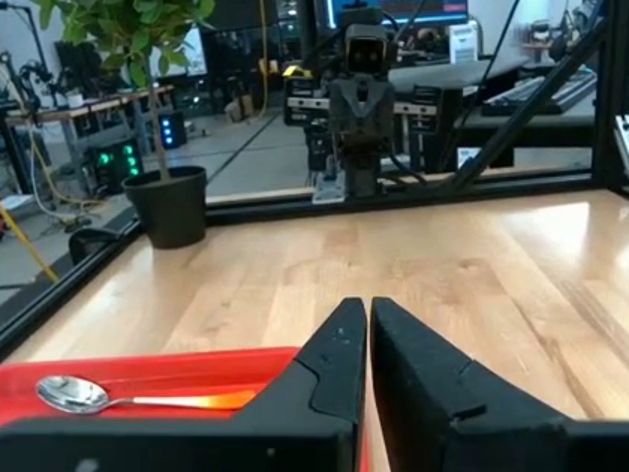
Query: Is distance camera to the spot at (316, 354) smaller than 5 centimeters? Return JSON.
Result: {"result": false}
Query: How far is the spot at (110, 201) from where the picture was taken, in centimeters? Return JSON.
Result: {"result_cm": 465.9}
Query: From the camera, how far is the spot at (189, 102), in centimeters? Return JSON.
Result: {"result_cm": 613.4}
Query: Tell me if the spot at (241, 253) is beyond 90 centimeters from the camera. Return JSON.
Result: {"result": false}
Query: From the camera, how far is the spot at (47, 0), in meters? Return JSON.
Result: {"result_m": 0.607}
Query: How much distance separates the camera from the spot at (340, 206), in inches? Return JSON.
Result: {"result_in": 29.9}
